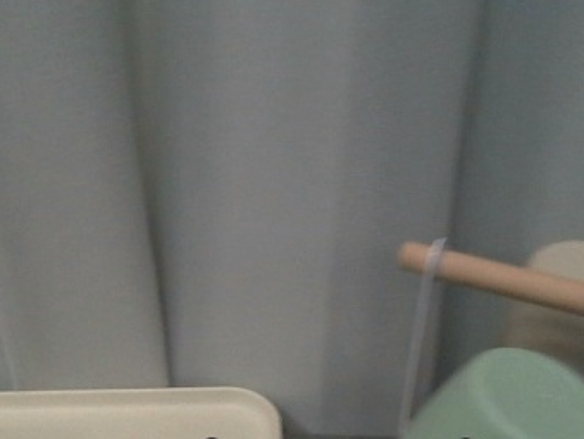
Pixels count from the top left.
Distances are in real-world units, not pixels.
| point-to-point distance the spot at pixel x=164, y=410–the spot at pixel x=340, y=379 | 12.5 cm |
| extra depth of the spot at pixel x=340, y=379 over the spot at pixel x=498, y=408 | 19.4 cm |
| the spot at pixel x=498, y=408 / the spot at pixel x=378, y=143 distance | 16.3 cm |
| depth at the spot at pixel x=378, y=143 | 34.9 cm |
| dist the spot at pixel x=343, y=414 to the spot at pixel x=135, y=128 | 21.7 cm |
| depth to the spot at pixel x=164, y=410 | 45.1 cm |
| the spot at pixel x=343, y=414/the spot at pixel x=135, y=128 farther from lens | the spot at pixel x=343, y=414 |
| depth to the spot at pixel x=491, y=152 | 39.1 cm |
